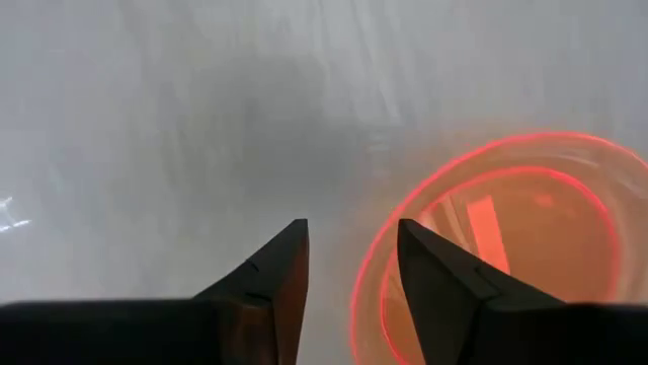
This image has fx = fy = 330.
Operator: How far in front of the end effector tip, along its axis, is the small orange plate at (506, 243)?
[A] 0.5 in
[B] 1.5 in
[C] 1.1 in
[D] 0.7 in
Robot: [B]
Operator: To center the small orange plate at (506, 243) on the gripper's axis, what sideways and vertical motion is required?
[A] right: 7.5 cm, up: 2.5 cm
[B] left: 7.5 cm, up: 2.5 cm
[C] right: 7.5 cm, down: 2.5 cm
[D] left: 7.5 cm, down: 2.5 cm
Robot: [C]
